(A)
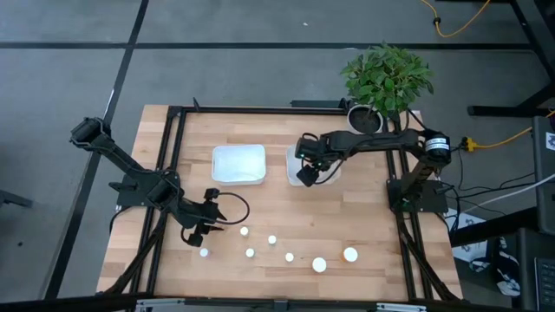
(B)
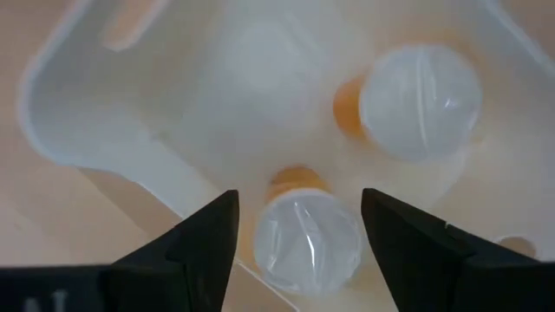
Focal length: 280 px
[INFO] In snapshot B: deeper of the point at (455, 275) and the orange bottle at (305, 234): The orange bottle at (305, 234)
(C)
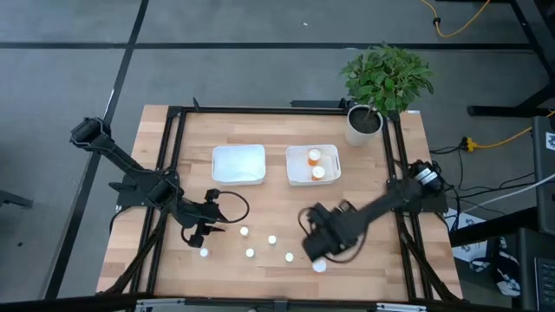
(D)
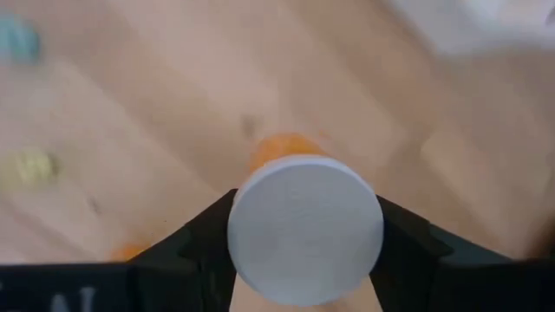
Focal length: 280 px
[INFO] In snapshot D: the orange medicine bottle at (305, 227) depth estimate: 0.078 m
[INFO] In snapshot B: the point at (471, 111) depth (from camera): 0.104 m
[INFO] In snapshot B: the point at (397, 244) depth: 0.079 m
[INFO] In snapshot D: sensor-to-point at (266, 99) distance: 0.215 m
